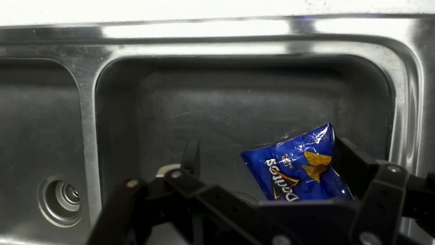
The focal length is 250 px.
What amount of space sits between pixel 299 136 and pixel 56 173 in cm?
49.7

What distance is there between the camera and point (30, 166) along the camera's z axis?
1.750 ft

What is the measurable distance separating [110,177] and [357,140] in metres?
0.361

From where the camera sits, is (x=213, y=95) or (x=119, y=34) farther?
(x=213, y=95)

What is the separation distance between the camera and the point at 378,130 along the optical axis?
29.2cm

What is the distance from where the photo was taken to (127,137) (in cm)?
40.5

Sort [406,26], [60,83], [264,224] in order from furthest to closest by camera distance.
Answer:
[60,83], [406,26], [264,224]

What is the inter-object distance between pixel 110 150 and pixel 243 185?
0.753ft

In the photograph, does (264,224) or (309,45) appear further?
(309,45)

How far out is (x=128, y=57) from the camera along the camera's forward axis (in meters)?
0.314

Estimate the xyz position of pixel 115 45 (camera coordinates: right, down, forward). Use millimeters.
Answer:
(-132, -94, 313)

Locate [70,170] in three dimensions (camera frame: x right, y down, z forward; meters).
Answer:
(-0.310, 0.106, 0.515)

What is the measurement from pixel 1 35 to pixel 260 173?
42.2 centimetres

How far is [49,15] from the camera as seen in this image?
0.324 metres

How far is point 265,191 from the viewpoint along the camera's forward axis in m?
0.410

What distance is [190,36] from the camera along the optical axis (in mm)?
288

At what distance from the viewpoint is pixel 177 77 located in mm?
424
